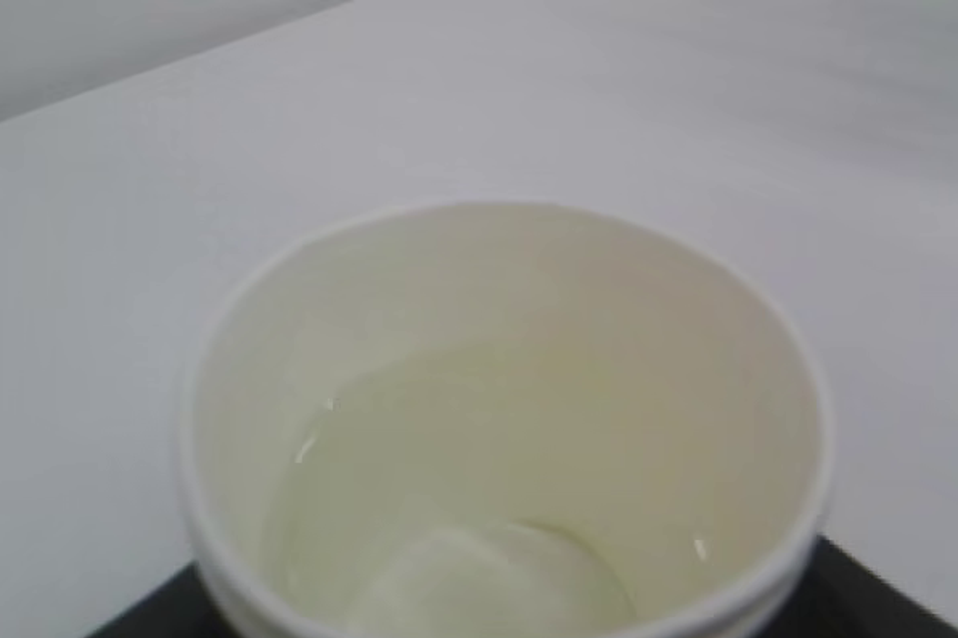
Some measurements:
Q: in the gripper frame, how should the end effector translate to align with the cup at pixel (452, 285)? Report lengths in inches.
left: 0.4; up: 1.5

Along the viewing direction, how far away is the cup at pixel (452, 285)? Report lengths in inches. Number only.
5.0

